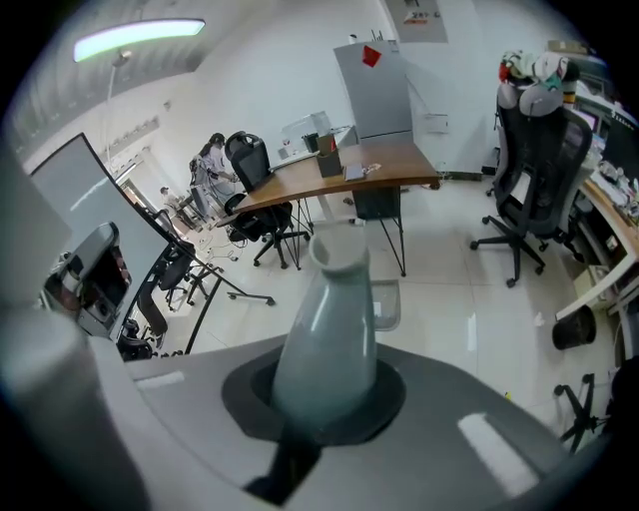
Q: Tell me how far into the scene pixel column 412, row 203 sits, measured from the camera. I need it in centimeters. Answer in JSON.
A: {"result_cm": 142.3}
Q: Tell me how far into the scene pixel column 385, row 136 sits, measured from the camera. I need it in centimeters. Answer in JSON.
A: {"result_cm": 112.0}
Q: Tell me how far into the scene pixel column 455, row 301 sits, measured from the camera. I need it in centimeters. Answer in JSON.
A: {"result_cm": 73.8}
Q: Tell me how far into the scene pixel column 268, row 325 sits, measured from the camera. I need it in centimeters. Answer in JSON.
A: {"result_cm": 106.3}
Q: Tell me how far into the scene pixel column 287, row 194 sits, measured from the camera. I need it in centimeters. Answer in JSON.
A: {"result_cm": 63.8}
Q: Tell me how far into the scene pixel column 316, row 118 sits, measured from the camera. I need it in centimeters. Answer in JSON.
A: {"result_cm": 103.1}
